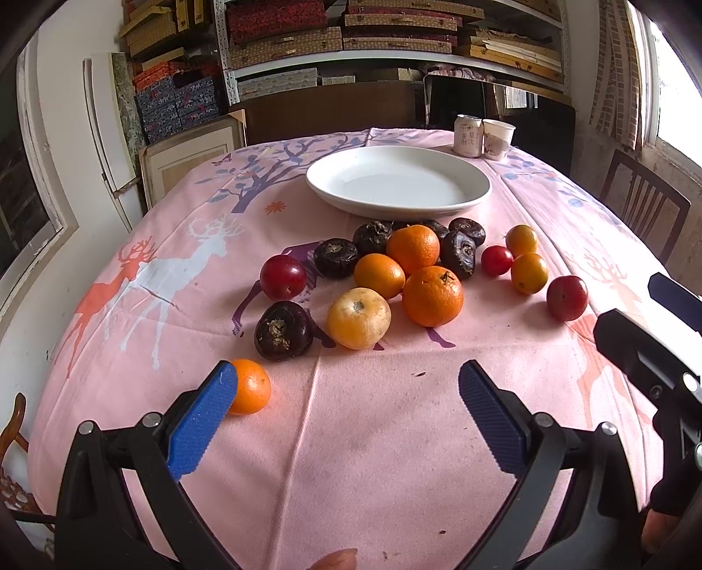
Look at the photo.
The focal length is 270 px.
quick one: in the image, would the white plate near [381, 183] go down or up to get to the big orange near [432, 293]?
Down
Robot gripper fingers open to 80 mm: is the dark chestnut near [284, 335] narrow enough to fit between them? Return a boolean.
True
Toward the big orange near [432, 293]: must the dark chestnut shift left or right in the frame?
Right
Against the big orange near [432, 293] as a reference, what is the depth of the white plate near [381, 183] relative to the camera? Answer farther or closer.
Farther
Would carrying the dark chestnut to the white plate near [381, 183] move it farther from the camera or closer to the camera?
Farther
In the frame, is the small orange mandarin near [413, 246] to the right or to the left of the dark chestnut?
Right
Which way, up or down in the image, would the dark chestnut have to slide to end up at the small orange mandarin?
Up
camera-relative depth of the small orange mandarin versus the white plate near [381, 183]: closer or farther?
Closer
